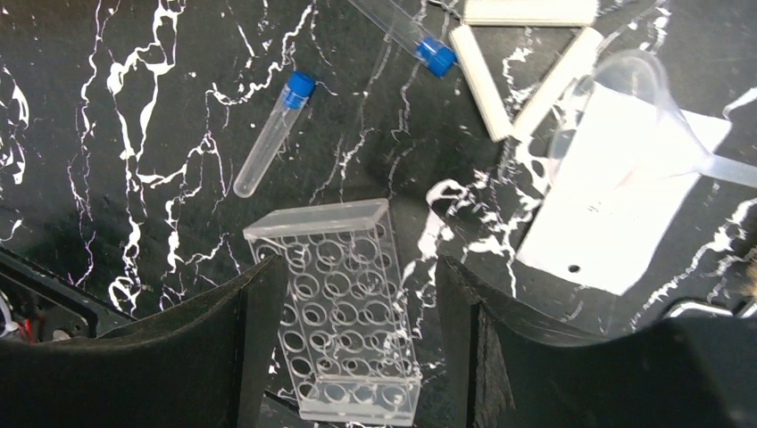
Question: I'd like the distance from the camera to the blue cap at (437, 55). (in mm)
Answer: Maybe 179 millimetres.

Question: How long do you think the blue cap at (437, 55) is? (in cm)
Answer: Roughly 1.8 centimetres at its longest.

